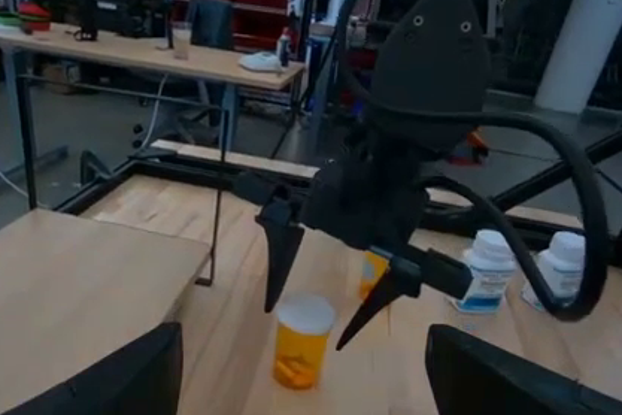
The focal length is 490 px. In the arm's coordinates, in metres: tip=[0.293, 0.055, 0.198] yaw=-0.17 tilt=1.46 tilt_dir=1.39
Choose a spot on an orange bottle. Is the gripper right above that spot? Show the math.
Orange bottle: at (302, 341)
Going straight down, the gripper lands: below the picture
Error right in the picture: about 0.029 m
Error up in the picture: about 0.211 m
Picture right, in the arm's axes = (cos(yaw), sin(yaw)) = (cos(-0.17), sin(-0.17)) = (0.986, -0.169)
Picture up, in the arm's axes = (-sin(yaw), cos(yaw)) = (0.169, 0.986)
Move = error right * picture right + error up * picture up = 0.029 * (0.986, -0.169) + 0.211 * (0.169, 0.986) = (0.064, 0.203) m
Goal = tip + move = (0.293, 0.055) + (0.064, 0.203) = (0.357, 0.258) m
Length of the move = sqrt(0.064^2 + 0.203^2) = 0.213 m
Lined up (within 0.02 m)? 0.213 >= 0.02, so no
